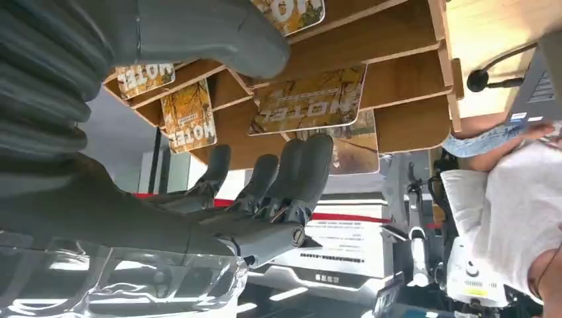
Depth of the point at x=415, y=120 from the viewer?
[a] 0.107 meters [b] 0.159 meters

[b] 0.159 meters

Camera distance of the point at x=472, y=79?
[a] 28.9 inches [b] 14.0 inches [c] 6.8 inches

[b] 14.0 inches

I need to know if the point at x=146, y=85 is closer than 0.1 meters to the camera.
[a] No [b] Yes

[a] No

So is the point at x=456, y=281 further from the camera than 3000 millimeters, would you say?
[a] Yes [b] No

[b] No

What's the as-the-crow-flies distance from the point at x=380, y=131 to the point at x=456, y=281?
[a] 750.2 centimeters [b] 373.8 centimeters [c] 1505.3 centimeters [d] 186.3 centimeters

[d] 186.3 centimeters

